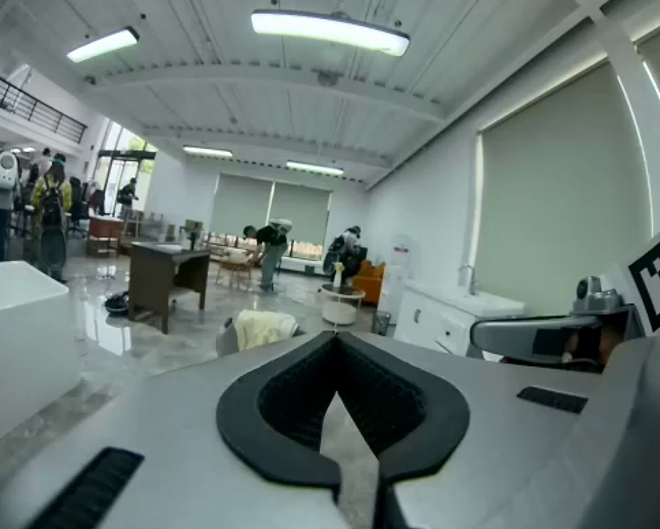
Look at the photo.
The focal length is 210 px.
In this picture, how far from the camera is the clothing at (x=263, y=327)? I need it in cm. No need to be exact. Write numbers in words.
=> sixty centimetres
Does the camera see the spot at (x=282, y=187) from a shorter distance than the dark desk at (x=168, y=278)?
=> no
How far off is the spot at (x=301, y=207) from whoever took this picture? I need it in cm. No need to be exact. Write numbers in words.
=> five hundred four centimetres
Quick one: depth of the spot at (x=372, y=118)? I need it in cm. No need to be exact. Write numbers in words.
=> two hundred forty-five centimetres
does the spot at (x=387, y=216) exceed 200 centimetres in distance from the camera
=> yes
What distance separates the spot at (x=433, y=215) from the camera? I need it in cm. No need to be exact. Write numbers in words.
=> two hundred fifty-three centimetres
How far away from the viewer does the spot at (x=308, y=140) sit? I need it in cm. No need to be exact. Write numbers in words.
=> three hundred forty-three centimetres
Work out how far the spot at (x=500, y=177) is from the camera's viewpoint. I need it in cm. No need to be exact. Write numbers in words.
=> one hundred fifty-three centimetres
